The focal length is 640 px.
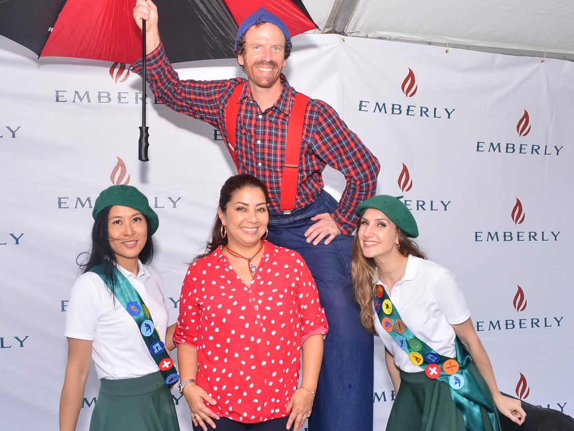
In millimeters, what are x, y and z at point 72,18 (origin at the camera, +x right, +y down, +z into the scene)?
(-797, -730, 2404)

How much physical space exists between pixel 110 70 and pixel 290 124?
119cm

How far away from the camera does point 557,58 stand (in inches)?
145

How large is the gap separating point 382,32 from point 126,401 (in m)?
2.19

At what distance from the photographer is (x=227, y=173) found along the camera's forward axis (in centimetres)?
316

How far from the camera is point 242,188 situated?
2.05m

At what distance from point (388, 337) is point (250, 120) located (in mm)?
925

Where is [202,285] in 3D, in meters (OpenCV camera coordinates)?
(-0.27, 0.22, 2.04)

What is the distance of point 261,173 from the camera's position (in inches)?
90.7

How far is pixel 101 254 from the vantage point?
2.12 metres

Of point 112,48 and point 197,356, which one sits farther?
point 112,48

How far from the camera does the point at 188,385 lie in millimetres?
1975

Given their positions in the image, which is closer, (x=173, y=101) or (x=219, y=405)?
(x=219, y=405)

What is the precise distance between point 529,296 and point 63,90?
108 inches

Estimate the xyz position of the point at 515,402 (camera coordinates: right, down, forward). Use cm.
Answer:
(82, 67, 227)

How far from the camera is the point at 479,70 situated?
3534 millimetres

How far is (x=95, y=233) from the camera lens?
2.15 metres

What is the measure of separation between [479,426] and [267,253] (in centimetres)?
95

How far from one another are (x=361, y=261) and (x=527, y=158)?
1838 millimetres

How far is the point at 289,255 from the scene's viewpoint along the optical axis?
6.97 ft
